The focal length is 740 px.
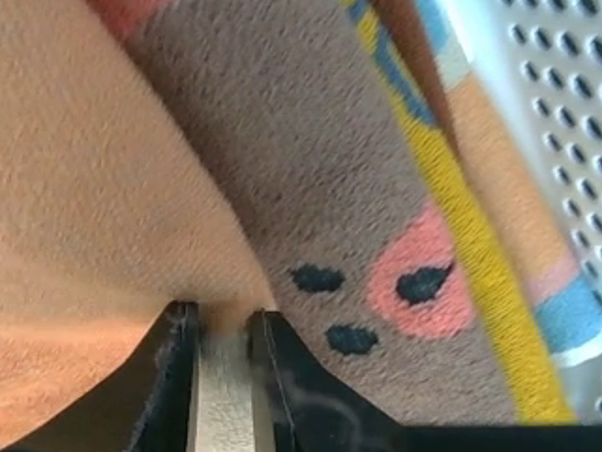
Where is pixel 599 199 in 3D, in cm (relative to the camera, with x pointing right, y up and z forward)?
(7.6, 0.7, 19.4)

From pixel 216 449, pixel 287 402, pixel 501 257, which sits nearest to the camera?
pixel 287 402

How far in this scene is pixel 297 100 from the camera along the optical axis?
0.455ft

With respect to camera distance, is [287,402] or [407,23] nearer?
[287,402]

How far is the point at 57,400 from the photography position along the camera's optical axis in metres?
0.166

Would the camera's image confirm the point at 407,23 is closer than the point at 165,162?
No

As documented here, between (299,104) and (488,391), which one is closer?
(299,104)

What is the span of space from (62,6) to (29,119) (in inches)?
0.80

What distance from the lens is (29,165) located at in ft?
0.413

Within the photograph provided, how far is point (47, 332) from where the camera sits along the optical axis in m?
0.151

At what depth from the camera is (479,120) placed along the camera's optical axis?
0.661ft

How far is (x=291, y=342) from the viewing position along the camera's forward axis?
0.120m

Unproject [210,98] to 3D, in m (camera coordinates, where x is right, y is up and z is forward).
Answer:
(-0.017, 0.023, 0.134)

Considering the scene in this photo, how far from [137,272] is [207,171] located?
0.94 inches

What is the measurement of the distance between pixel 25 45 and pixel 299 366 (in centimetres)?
6.6

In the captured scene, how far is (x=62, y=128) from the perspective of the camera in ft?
0.404

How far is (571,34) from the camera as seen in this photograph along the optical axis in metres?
0.167

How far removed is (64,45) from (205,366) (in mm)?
71

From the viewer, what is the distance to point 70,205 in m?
0.131

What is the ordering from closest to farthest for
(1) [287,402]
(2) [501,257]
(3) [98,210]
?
(1) [287,402] → (3) [98,210] → (2) [501,257]

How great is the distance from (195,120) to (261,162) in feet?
0.051

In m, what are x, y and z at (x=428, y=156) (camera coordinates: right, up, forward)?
(0.028, 0.015, 0.168)

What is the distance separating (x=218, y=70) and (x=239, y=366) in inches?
2.42
